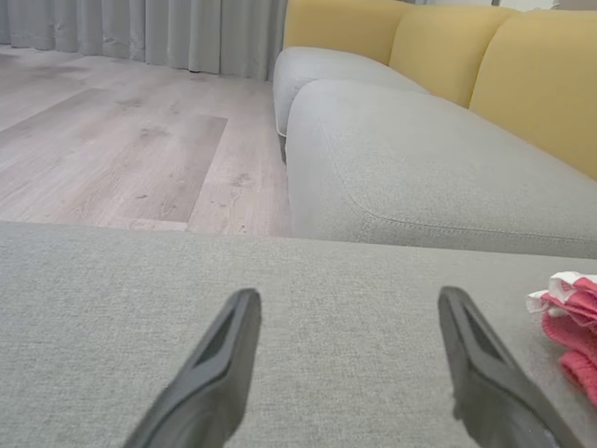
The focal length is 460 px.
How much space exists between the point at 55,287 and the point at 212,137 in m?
1.739

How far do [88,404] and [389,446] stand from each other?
13.4 cm

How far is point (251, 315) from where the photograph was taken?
96mm

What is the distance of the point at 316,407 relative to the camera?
0.686 ft

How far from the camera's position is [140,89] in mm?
2611

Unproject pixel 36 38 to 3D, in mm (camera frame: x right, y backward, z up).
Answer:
(-1773, -3370, 1256)

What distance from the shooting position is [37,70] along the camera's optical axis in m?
2.725

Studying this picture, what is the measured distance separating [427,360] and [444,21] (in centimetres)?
196.2

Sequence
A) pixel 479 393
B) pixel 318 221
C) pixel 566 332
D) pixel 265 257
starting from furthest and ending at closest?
pixel 318 221, pixel 265 257, pixel 566 332, pixel 479 393

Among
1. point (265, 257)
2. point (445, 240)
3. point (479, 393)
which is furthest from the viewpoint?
point (445, 240)

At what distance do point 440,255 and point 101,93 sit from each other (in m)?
2.405

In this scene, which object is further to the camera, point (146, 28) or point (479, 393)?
point (146, 28)

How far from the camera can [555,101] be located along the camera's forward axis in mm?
1097

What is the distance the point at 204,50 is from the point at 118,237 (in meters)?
3.374

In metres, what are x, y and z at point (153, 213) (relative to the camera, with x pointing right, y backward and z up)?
(-0.380, -1.255, 0.024)

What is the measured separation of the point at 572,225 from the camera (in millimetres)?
603

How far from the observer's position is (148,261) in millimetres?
329

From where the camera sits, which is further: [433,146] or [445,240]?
[433,146]

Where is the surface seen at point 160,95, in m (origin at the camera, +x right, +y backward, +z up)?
(-0.720, -2.560, 0.673)

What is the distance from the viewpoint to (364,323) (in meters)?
0.273

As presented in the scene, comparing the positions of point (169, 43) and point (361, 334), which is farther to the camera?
point (169, 43)

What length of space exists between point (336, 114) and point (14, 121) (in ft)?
4.580

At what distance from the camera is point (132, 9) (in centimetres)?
334.2
